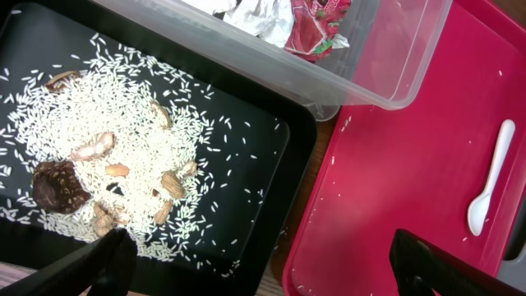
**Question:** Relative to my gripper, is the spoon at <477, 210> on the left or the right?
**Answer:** right

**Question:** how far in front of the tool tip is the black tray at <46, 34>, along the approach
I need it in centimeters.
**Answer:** 15.4

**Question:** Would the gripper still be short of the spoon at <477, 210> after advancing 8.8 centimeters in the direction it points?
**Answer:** Yes

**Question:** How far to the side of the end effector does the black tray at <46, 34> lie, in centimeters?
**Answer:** left 17.0

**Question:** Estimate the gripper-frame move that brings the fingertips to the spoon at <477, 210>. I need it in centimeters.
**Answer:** right 27.3; down 14.6; forward 19.7

